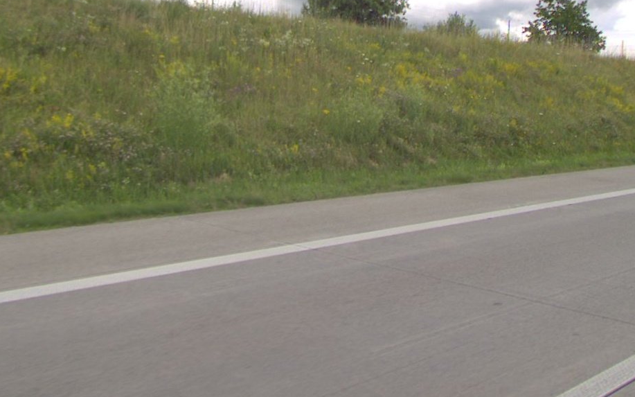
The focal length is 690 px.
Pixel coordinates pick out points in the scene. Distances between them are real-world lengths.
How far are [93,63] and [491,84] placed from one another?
658 inches

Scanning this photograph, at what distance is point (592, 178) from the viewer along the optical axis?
50.1 feet

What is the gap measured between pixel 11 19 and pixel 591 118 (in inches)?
877

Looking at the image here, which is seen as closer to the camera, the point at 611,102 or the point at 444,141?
the point at 444,141

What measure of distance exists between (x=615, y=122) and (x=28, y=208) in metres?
26.2

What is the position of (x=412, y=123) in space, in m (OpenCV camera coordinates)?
(2.71, -2.07, 19.75)

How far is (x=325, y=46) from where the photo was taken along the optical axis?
78.9 feet

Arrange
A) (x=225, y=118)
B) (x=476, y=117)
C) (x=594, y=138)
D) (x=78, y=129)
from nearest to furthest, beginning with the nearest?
1. (x=78, y=129)
2. (x=225, y=118)
3. (x=476, y=117)
4. (x=594, y=138)

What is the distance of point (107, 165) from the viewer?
13.0 m

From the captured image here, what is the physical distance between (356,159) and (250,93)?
3.64 metres

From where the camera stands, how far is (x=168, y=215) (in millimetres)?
9505

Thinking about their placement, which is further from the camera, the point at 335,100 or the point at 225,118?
the point at 335,100

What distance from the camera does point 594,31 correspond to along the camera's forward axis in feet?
168

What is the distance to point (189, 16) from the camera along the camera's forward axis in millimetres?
22487

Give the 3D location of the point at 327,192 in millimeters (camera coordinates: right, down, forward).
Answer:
(172, -107, 11830)

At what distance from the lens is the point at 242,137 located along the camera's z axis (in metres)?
16.1

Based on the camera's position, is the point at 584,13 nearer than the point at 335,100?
No

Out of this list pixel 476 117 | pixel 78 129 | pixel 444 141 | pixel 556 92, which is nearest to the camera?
pixel 78 129

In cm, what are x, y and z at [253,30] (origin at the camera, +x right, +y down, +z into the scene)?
(-221, -562, 2336)

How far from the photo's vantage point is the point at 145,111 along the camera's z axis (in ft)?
51.3

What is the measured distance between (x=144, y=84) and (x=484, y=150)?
1056 cm

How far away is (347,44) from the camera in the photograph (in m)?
25.4

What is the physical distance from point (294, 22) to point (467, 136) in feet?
28.9
